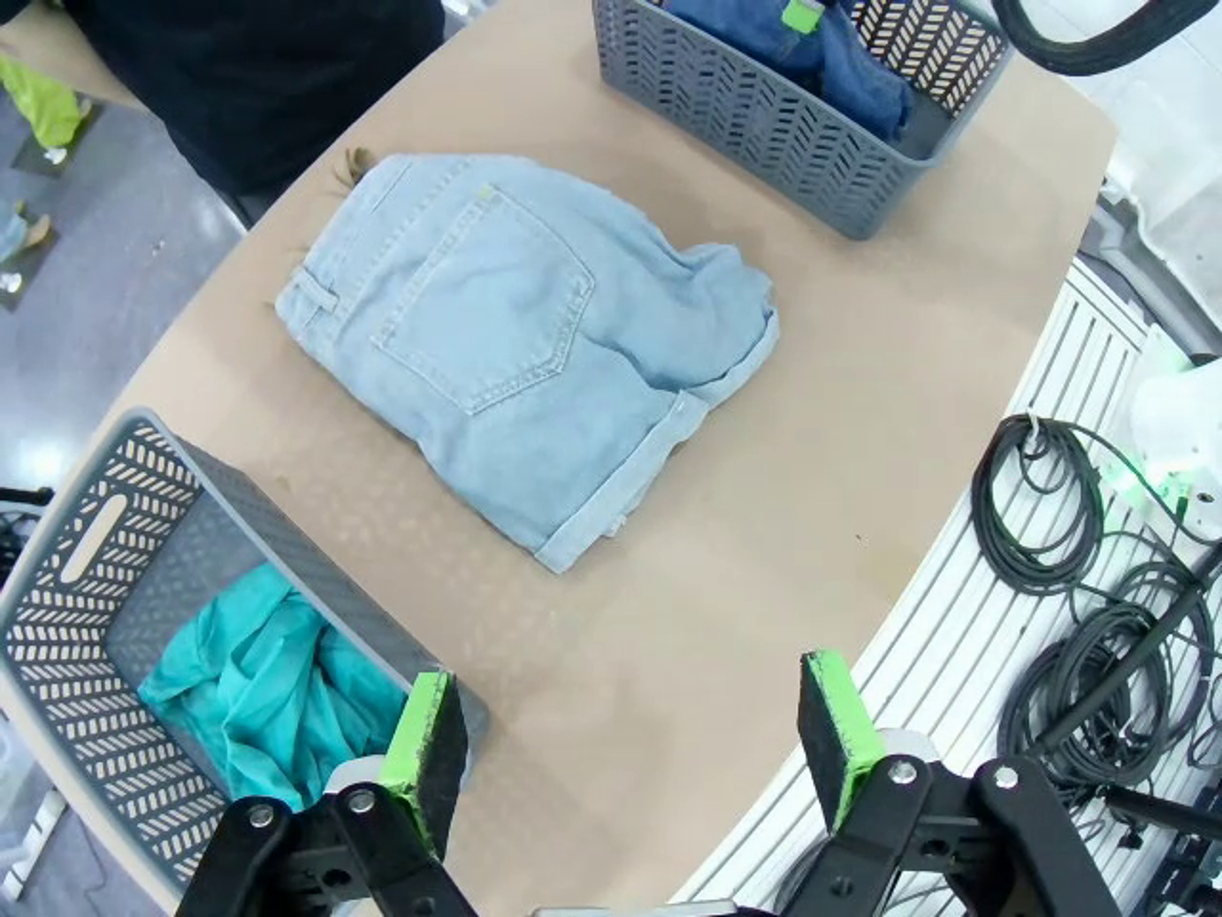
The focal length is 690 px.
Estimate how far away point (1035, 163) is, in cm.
54.0
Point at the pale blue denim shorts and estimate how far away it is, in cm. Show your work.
Position in the image: (493, 304)
Opposite edges: (415, 439), (622, 202)
Size in the image = √((622 − 415)² + (439 − 202)²) = 315 px
True size ≈ 20.7 cm
Depth = focal length × true size ÷ size in the image = 690 × 20.7 ÷ 315 = 45.3 cm
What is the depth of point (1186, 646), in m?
0.575
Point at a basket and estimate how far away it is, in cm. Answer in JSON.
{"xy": [707, 86], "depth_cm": 46.5}
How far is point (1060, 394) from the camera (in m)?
0.640
